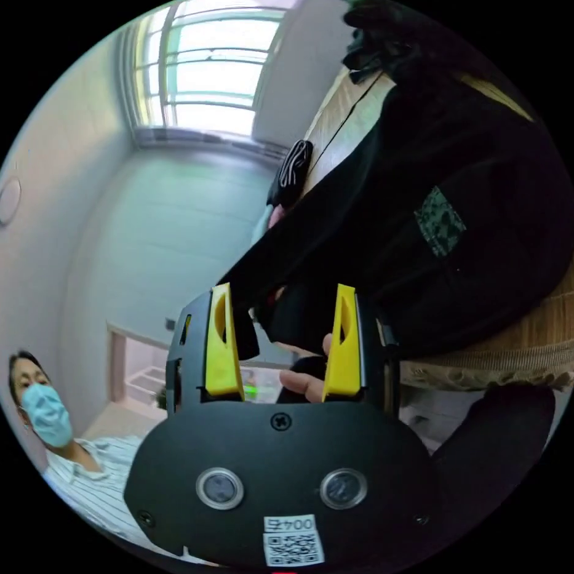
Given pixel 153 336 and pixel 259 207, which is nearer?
pixel 153 336

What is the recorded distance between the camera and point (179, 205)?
9.395 feet

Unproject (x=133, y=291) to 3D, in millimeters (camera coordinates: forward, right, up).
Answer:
(2351, -2749, -56)

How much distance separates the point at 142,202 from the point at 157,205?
429 millimetres

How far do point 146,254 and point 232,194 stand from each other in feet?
6.883

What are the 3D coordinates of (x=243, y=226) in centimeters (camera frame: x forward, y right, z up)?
(318.6, -85.1, 119.4)

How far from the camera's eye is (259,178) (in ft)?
11.381

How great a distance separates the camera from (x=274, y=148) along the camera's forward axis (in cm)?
321.8

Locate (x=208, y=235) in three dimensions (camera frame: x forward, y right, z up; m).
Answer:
(2.956, -1.461, 0.964)

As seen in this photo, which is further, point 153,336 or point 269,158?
point 269,158

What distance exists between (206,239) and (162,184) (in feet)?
5.973

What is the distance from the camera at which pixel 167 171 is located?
9.320ft

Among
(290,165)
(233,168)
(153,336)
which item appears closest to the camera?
(290,165)

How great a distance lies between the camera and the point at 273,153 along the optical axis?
3.317 metres

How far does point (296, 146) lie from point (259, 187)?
237.4 centimetres

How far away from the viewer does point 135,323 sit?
225.2 centimetres

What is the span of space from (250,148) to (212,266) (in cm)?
293.6

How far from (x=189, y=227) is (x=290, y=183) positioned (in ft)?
7.980

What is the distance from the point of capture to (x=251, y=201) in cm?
332.6

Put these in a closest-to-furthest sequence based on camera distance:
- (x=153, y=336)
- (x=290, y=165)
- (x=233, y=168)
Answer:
(x=290, y=165)
(x=153, y=336)
(x=233, y=168)

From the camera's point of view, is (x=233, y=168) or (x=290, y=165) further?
(x=233, y=168)

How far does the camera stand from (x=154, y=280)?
250.8 cm

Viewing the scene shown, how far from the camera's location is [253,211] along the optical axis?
10.810 ft
